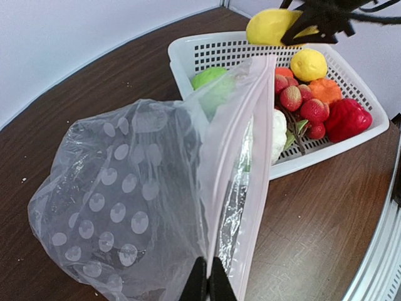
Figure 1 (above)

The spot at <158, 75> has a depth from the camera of 0.409 m.
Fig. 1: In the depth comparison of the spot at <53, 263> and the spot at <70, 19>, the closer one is the spot at <53, 263>.
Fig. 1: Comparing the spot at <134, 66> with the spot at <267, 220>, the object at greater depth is the spot at <134, 66>.
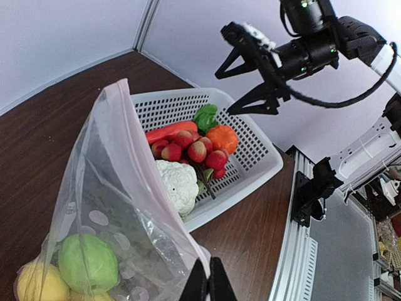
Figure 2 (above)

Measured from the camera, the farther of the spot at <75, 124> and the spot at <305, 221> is the spot at <305, 221>.
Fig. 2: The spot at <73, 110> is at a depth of 0.416 m.
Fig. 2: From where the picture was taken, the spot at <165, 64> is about 0.734 m away.
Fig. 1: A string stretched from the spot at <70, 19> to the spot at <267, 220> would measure 0.553 m.
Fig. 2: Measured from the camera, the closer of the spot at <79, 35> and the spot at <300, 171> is the spot at <79, 35>.
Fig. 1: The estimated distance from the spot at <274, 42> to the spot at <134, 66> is 0.305 m.
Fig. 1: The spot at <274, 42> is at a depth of 0.258 m.
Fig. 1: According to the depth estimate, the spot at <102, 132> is 0.276 m from the camera.
